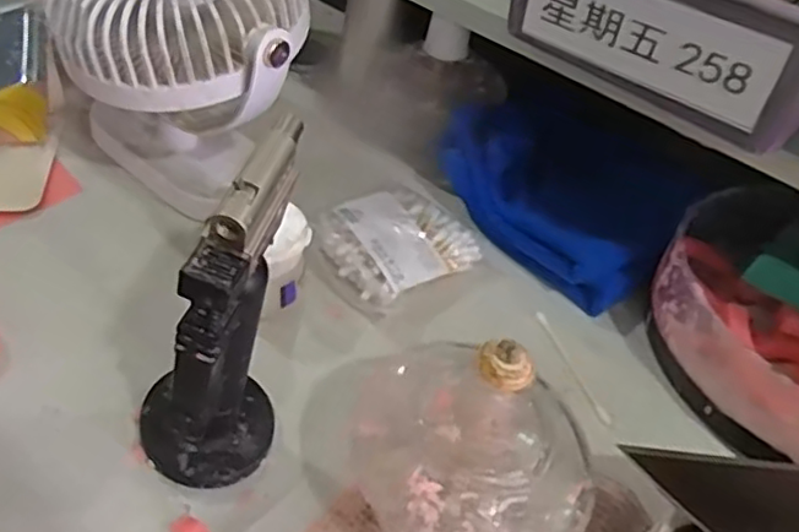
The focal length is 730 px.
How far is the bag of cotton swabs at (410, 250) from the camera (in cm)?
42.0
